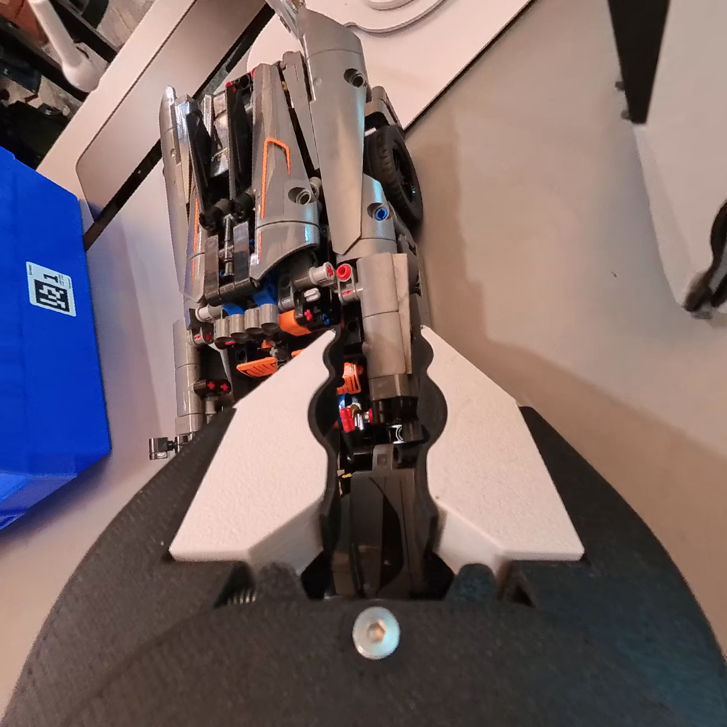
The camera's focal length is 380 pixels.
What's the straight distance from the cream bench at pixel (563, 310) over to the grey-and-orange plastic lego car at pixel (290, 213) (centimetres)? -> About 12 cm apart.
Would you say the blue plastic bin at pixel (3, 310) is behind the grey-and-orange plastic lego car at pixel (290, 213), depth-wise, from the camera's view? -> Yep
Quick one: depth of pixel (178, 100) (centimetres)? -> I'd say 19 cm.
Say how far pixel (322, 543) is from the blue plastic bin at pixel (3, 310). (Unit: centimetres) -> 31 cm
Estimate the real-world distance between pixel (681, 405) and pixel (477, 518). (Unit: centimetres) -> Around 12 cm, point to point.
How far is the cream bench at pixel (563, 310) from where the picture was taken (centimetres)? -> I'd say 16 cm.
How much extra depth does pixel (695, 250) have over pixel (322, 543) (centimetres)? -> Pixel (695, 250) sits 3 cm further back.
i need the depth for pixel (681, 405)
(Unit: centimetres) -> It's roughly 13 cm from the lens.
